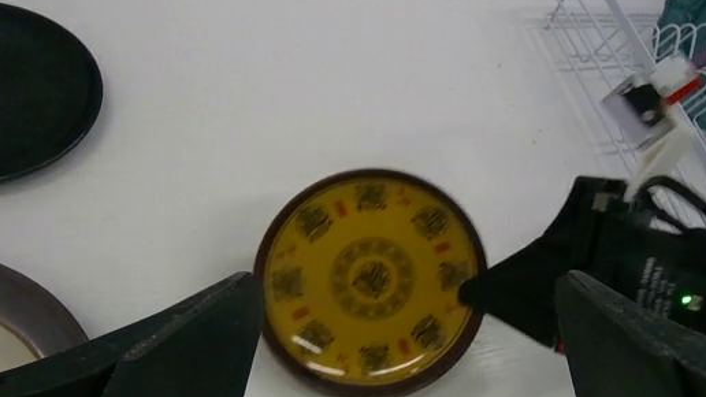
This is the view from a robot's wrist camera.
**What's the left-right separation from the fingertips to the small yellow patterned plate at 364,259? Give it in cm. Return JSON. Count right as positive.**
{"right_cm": -3.8}

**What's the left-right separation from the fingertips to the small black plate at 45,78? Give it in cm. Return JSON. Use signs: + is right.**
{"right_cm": -26.5}

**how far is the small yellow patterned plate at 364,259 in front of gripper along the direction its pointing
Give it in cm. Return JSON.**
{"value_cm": 12.5}

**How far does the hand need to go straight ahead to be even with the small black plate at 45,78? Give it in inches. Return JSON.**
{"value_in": 9.2}

